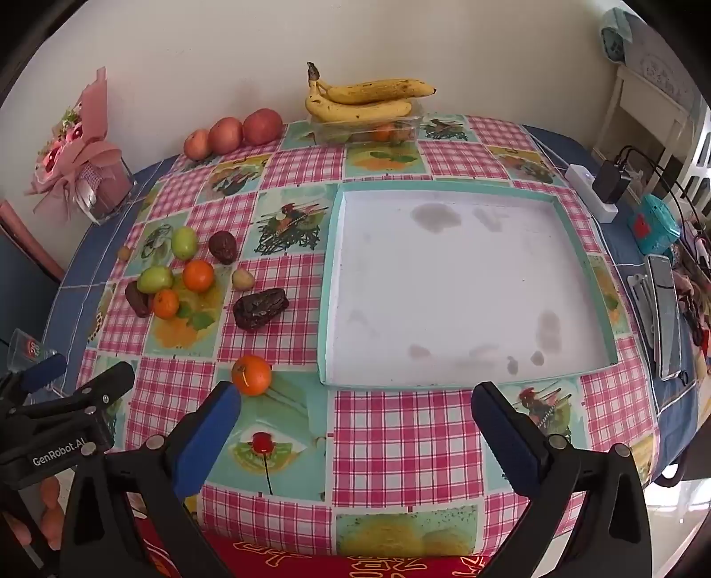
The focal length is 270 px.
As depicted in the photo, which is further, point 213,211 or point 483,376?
point 213,211

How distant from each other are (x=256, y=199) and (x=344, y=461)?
0.340 meters

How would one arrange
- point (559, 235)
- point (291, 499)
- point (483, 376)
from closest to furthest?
point (291, 499) < point (483, 376) < point (559, 235)

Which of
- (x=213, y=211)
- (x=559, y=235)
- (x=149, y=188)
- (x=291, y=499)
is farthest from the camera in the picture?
(x=149, y=188)

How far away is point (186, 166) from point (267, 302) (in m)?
0.465

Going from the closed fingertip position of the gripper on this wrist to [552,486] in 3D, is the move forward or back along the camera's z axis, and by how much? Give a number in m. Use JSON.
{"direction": "back", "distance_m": 0.086}

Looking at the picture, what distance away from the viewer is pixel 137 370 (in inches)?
9.71

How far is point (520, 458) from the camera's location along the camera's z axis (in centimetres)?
6.1

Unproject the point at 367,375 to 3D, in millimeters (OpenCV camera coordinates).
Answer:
(11, 59, 226)

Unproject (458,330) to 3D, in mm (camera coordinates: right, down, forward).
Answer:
(95, 23, 235)

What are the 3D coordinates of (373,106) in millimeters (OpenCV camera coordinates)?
(29, -307, 337)

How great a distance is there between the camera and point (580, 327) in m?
0.217

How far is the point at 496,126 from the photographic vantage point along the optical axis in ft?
1.340

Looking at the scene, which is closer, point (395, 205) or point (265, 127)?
point (395, 205)

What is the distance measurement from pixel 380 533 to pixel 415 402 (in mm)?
116

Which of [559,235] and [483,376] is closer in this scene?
[483,376]

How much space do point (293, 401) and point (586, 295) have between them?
330mm

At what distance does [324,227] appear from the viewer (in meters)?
0.312

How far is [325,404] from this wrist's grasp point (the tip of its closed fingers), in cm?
10.4

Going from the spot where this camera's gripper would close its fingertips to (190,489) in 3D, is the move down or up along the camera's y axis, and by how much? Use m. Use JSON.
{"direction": "down", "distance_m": 0.018}

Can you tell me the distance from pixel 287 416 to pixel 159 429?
0.150 meters

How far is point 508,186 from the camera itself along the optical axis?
312 millimetres

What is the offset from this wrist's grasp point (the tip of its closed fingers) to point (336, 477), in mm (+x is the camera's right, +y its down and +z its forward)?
(-15, 100, 57)

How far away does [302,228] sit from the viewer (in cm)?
31.6

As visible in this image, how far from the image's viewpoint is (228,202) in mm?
355

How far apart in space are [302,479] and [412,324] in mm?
166

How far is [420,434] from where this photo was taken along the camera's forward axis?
0.198 meters
